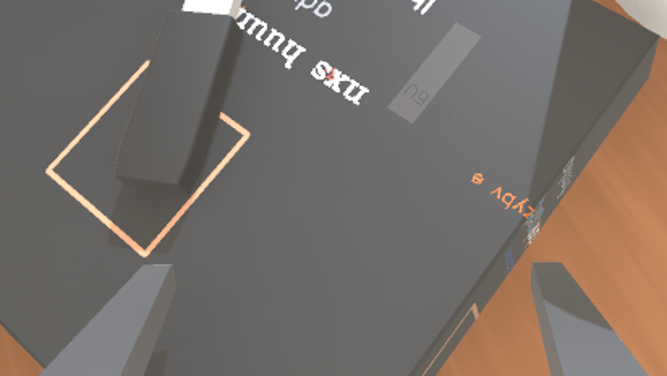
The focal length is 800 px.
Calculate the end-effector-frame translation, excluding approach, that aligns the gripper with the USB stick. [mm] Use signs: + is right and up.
(-38, +25)
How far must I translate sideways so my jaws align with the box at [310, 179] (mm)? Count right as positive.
-10
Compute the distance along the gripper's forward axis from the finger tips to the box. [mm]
21
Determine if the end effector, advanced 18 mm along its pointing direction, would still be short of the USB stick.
yes
